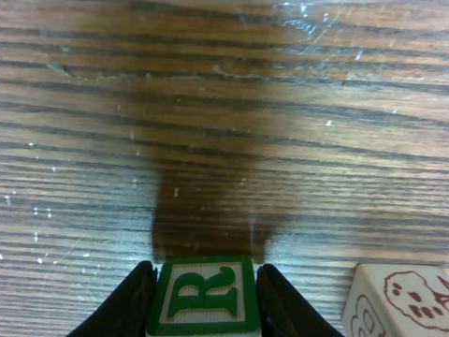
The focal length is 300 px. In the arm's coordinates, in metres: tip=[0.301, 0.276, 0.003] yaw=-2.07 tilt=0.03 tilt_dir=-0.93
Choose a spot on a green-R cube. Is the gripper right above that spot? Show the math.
Green-R cube: at (204, 305)
Where the gripper would land: (214, 278)
Gap right in the image ≈ -0.002 m
Gap up in the image ≈ 0.004 m
Image right, in the arm's axes = (cos(yaw), sin(yaw)) = (cos(-2.07), sin(-2.07)) = (-0.479, -0.878)
Image up, in the arm's axes = (-sin(yaw), cos(yaw)) = (0.878, -0.479)
Move = gap right · image right + gap up · image up = -0.002 · (-0.479, -0.878) + 0.004 · (0.878, -0.479) = (0.004, 0.000) m
Goal = tip + move = (0.301, 0.276) + (0.004, 0.000) = (0.305, 0.276) m
Distance to move = √(0.004² + 0.000²) = 0.004 m
Lined up (within 0.02 m)? 0.004 < 0.02, so yes
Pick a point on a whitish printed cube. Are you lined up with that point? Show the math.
Whitish printed cube: at (408, 302)
Where the gripper would land: (214, 278)
Gap right in the image ≈ 0.056 m
Gap up in the image ≈ -0.001 m
Image right, in the arm's axes = (cos(yaw), sin(yaw)) = (cos(-2.07), sin(-2.07)) = (-0.479, -0.878)
Image up, in the arm's axes = (-sin(yaw), cos(yaw)) = (0.878, -0.479)
Move = gap right · image right + gap up · image up = 0.056 · (-0.479, -0.878) + (-0.001) · (0.878, -0.479) = (-0.028, -0.049) m
Goal = tip + move = (0.301, 0.276) + (-0.028, -0.049) = (0.273, 0.227) m
Distance to move = √((-0.028)² + (-0.049)²) = 0.056 m
Lined up (within 0.02 m)? 0.056 ≥ 0.02, so no
